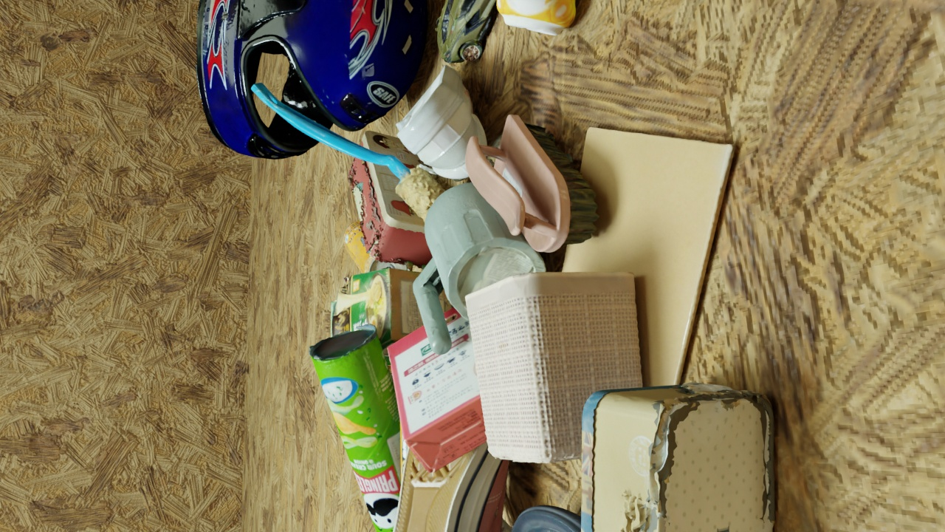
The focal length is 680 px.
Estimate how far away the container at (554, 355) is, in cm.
44.1
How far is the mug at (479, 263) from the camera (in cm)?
56.3
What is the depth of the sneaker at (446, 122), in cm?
67.7
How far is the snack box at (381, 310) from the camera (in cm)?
74.6
